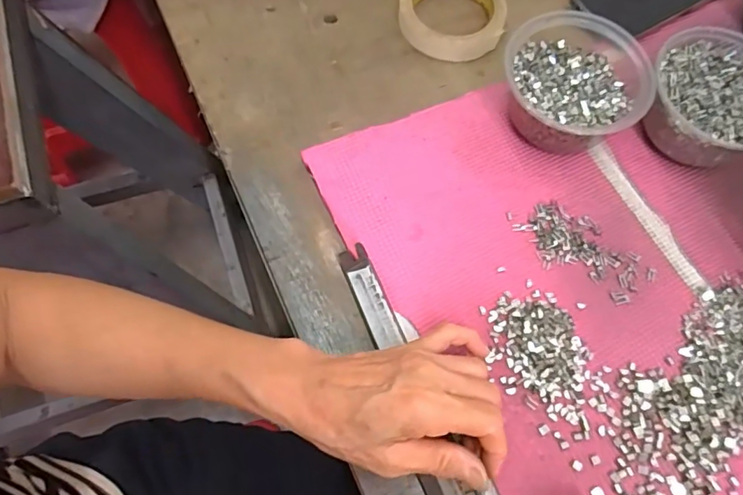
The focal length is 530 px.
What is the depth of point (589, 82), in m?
0.404
